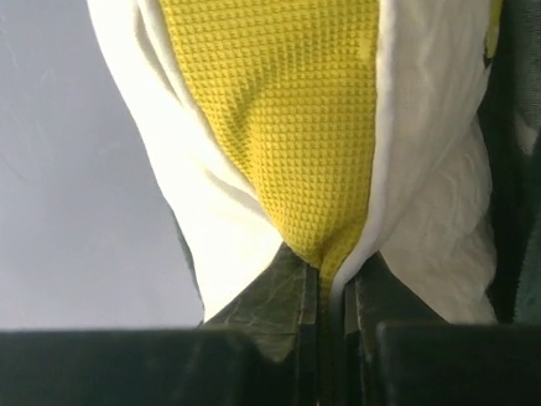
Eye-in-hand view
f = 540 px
Q1. Which is at a greater distance from the camera, the point at 140,300 or the point at 141,354?
A1. point at 140,300

Q2. How far away from the viewer does the point at 416,227 sit? In m, please. Leave out the unit.
A2. 0.138

Q3. How far is the point at 287,40 from where the picture was taken? In m, please. Leave out the unit.
A3. 0.108

Q4. Find out if the point at 42,67 is farther than 0.37 metres from the camera
A4. yep

Q5. Camera distance of the point at 346,86? In m, please. Leave out the unit.
A5. 0.107

Q6. What's the z-distance of the point at 47,305 from the camera? In m, please. Leave out the unit.
A6. 0.759

